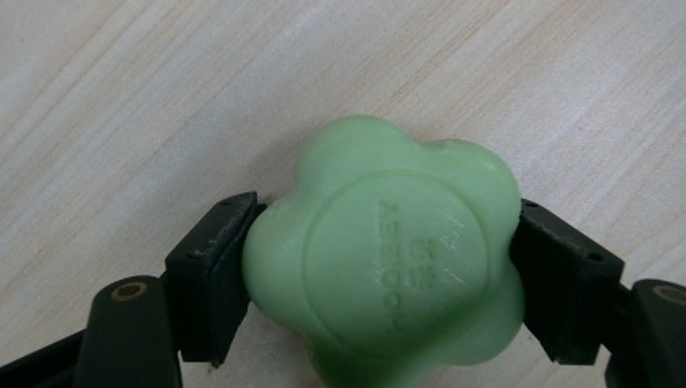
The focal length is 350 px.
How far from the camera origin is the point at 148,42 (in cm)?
10.4

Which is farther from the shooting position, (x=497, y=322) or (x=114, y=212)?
(x=114, y=212)

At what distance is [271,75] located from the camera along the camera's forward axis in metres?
0.106

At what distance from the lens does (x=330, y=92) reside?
0.106 m

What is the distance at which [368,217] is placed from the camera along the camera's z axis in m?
0.069

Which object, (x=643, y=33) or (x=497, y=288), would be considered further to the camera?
(x=643, y=33)

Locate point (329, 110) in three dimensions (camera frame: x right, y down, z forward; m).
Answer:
(-0.004, -0.025, 0.106)

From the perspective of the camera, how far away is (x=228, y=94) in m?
0.105

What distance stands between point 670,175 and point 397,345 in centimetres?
10.6

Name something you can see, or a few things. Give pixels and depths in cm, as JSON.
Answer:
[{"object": "green soap", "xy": [389, 259], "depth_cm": 7.0}]

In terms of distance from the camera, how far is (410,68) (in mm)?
107

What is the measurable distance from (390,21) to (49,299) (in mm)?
134

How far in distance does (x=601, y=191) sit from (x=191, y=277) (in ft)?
0.390

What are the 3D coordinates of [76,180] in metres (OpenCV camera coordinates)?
(-0.080, -0.004, 0.105)

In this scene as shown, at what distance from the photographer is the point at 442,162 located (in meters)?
0.071

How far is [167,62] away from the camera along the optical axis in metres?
0.105

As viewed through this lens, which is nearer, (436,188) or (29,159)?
(436,188)

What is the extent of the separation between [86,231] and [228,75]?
64mm
